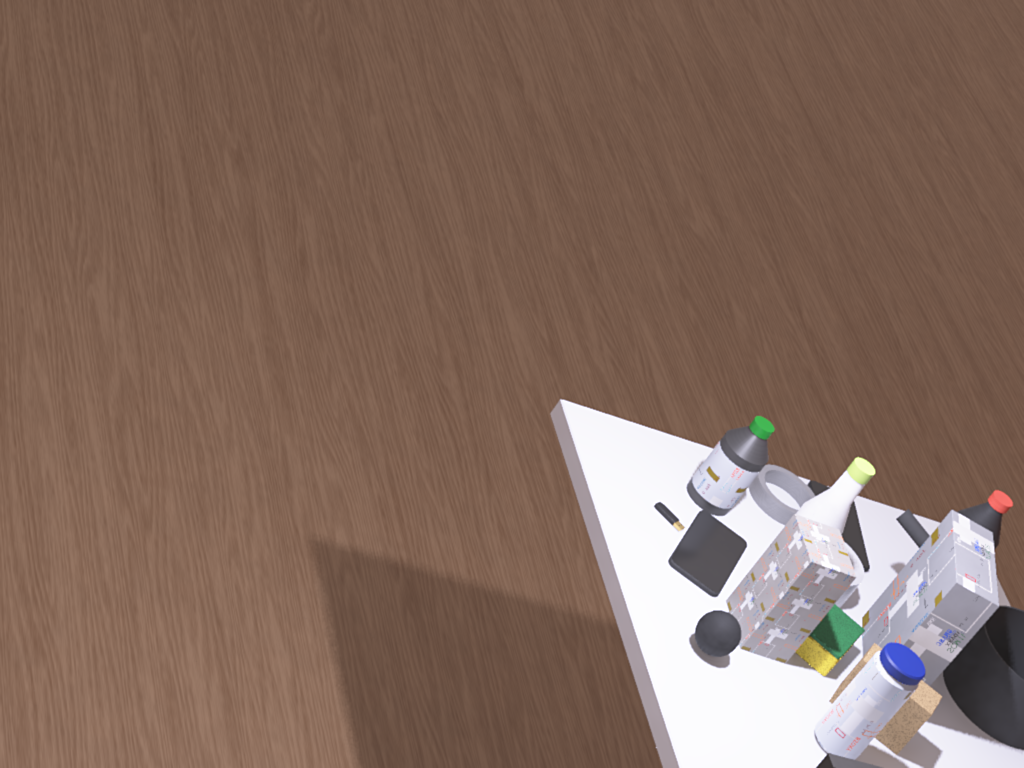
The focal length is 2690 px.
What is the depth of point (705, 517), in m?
3.489
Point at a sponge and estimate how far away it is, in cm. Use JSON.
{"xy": [830, 640], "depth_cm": 336.1}
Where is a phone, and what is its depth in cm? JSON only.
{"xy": [708, 553], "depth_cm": 342.6}
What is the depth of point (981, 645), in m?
3.462
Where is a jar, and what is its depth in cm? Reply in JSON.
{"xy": [870, 701], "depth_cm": 318.8}
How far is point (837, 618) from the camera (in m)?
3.410
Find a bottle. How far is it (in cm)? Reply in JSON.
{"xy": [731, 467], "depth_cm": 348.0}
